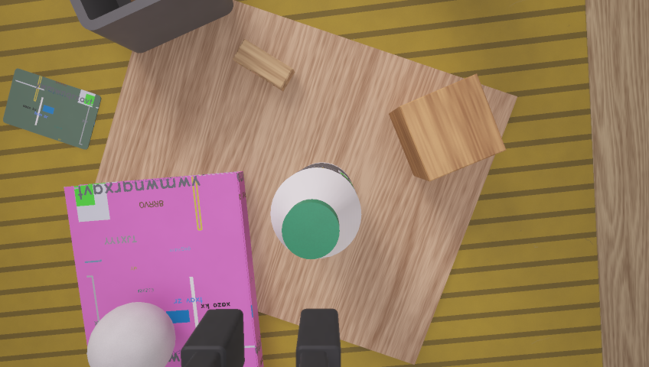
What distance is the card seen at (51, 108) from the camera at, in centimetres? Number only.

36

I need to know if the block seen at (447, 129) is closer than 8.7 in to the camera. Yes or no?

No.

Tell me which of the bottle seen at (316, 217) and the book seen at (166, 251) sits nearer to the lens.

bottle

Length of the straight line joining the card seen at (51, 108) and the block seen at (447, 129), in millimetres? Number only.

363

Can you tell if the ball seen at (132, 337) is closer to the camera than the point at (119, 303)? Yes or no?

Yes.

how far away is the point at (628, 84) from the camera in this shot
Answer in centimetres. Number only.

125

